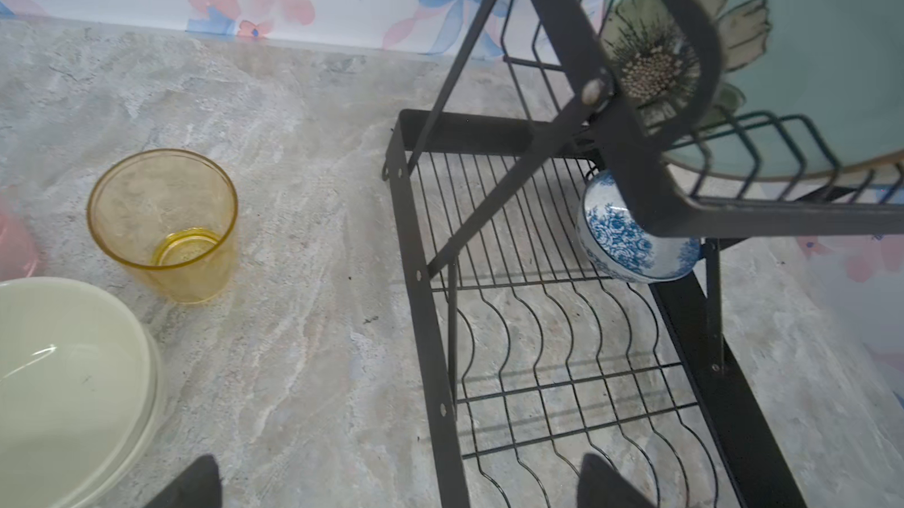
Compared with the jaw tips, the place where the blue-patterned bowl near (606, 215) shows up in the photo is higher.
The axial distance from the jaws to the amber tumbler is 19.0 cm.
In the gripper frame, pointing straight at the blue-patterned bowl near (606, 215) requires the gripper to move down.
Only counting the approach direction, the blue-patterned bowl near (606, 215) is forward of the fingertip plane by 32.1 cm.
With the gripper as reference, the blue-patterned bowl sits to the right.
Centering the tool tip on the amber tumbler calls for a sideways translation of 17.5 cm left.
